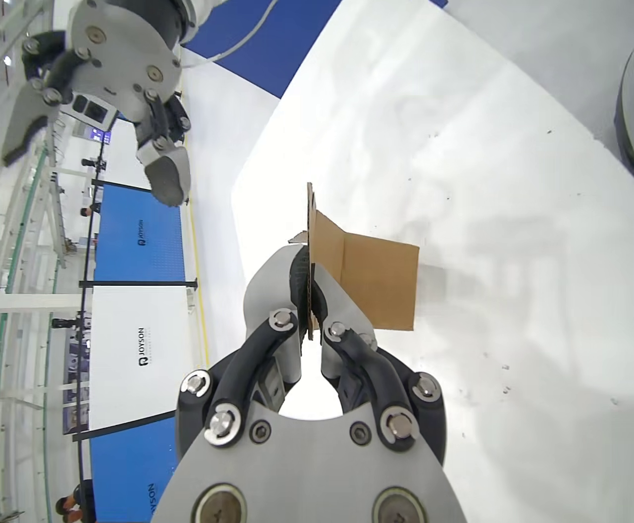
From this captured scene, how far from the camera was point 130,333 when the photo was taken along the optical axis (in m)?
2.366

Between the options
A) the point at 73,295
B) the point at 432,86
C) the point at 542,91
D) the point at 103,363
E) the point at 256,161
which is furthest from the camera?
the point at 73,295

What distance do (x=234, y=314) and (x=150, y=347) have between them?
1.093m

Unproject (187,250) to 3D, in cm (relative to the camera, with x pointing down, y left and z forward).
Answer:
(-23.7, 163.0, 317.2)

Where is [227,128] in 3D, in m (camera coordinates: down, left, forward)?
(-1.508, 0.873, 2.503)

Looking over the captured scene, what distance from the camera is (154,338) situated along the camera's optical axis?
8.085 ft

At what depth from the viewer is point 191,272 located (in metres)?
3.046

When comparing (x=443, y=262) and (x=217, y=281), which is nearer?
(x=443, y=262)

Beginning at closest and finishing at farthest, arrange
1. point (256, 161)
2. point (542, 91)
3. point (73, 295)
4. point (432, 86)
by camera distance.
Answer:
1. point (542, 91)
2. point (432, 86)
3. point (256, 161)
4. point (73, 295)

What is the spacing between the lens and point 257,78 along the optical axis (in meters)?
0.831

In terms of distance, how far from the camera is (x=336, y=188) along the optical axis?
387 millimetres

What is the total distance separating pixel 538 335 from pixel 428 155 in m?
0.214

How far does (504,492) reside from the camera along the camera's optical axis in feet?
0.638

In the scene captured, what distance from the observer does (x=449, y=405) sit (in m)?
0.242

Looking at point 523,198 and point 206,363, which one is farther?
point 206,363

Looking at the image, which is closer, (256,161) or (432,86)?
(432,86)

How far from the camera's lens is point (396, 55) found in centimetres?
31.0

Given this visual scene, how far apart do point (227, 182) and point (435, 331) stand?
8.407ft

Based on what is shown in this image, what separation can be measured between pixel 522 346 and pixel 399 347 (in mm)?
121

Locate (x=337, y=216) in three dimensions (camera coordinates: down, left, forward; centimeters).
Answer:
(-8.3, -4.7, 38.2)

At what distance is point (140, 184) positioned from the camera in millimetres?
3203

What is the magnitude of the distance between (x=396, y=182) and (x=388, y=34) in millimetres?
224

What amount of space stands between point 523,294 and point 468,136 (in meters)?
0.168
